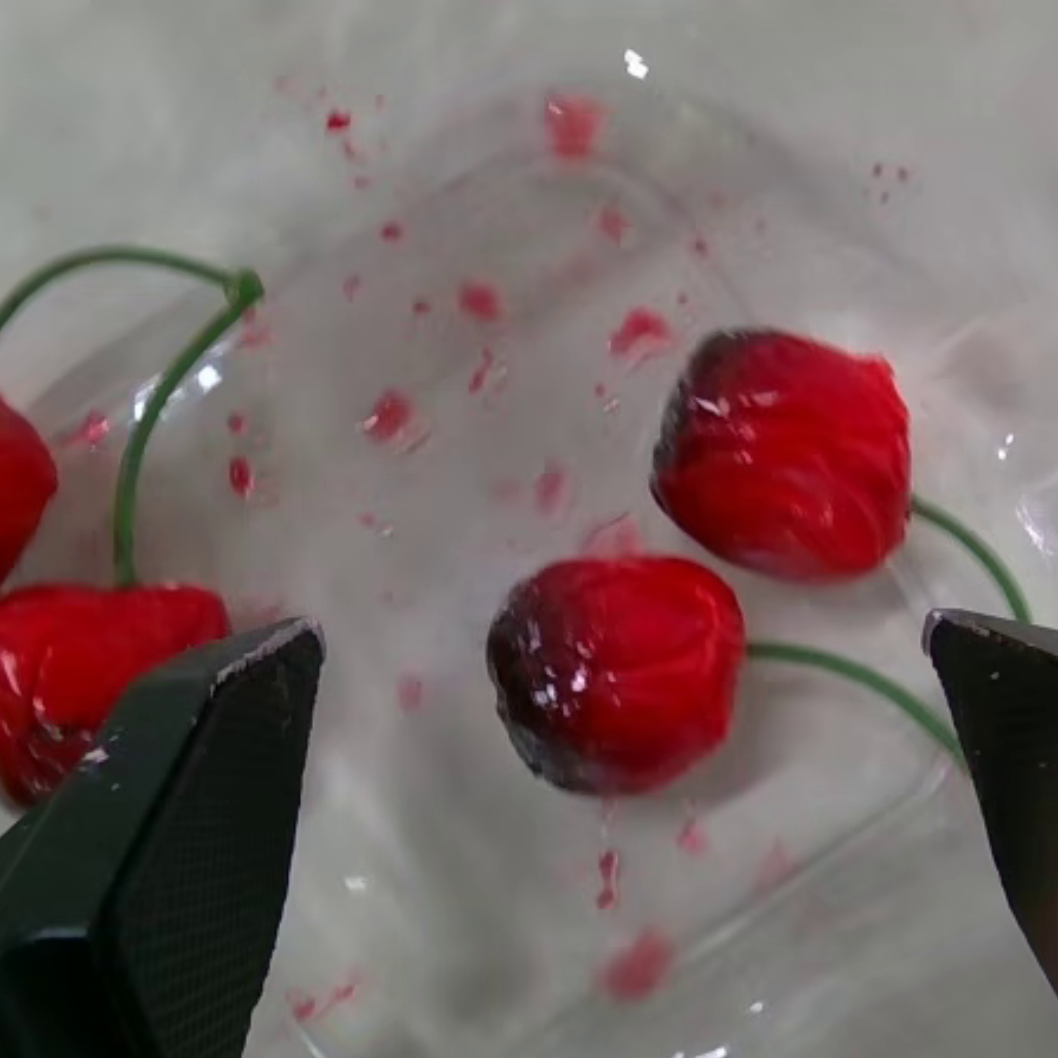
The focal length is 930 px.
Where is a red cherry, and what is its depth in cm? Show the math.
Location: (616, 656)
Edges: (491, 675), (737, 675)
Span in pixels = 737 − 491 = 246 px
Physical span ≈ 2.9 cm
Depth = focal length × physical span ÷ span in pixels = 930 × 2.9 ÷ 246 = 11.0 cm
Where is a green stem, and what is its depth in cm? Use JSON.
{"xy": [110, 254], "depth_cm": 12.5}
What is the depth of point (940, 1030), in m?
0.12
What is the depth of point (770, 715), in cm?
12.1
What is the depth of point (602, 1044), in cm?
12.1
